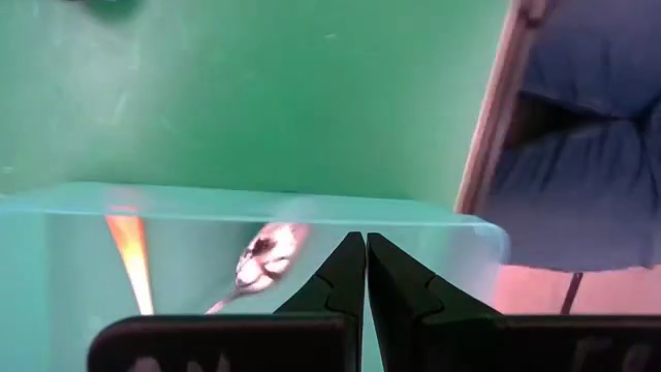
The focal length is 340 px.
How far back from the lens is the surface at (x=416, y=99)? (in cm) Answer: 21.7 cm
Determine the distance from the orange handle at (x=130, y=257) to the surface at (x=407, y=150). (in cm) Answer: 17.5 cm
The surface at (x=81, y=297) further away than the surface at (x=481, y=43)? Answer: no
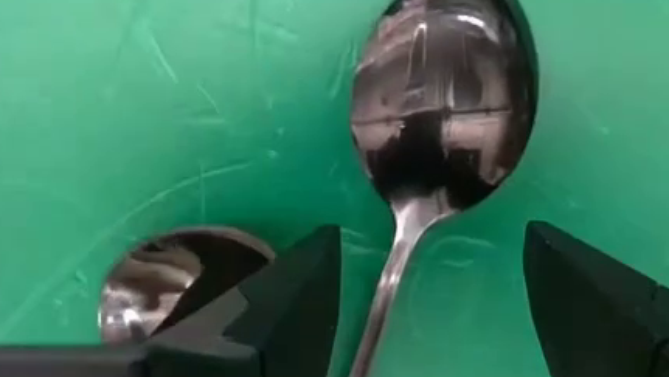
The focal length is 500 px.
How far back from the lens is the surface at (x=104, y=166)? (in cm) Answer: 12.2 cm
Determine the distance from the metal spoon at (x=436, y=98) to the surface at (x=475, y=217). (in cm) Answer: 3.3 cm
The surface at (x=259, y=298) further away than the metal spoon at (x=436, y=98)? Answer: no
